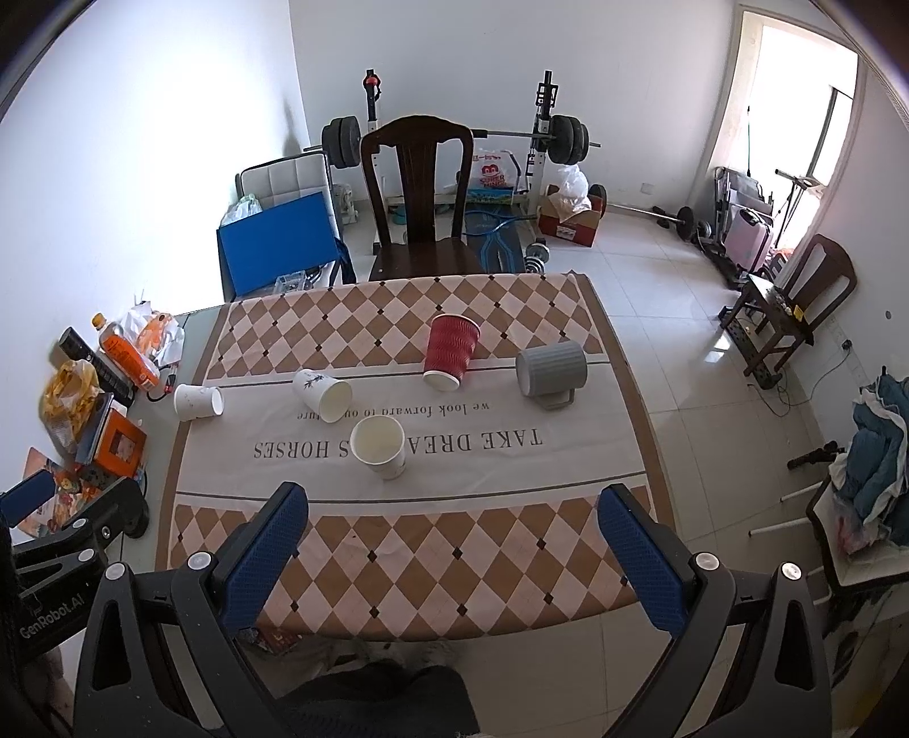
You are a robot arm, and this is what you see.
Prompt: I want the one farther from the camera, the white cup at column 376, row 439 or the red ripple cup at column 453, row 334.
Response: The red ripple cup is deeper.

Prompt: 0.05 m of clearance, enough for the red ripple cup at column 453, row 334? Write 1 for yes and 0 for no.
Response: 0

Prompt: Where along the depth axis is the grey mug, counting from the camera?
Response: Depth: 0.55 m.

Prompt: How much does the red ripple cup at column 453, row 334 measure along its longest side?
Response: It's about 0.13 m long.

